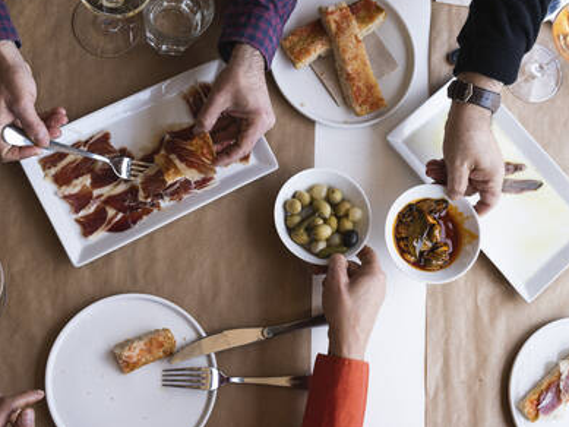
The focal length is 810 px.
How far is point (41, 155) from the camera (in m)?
1.041
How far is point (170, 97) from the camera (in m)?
1.087
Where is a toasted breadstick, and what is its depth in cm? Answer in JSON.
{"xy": [351, 60], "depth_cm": 109.5}
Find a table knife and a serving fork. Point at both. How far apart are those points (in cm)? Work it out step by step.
Table knife: pixel (242, 338), depth ≈ 102.5 cm
Serving fork: pixel (114, 163), depth ≈ 104.3 cm
Offset across the image ≈ 27.8 cm
Depth offset = 104.3 − 102.5 = 1.8 cm
Total distance = √(offset across the image² + depth offset²) = √(27.8² + 1.8²) = 27.9 cm
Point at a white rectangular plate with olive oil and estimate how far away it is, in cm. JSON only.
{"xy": [517, 217], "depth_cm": 110.4}
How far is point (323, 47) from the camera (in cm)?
110.2
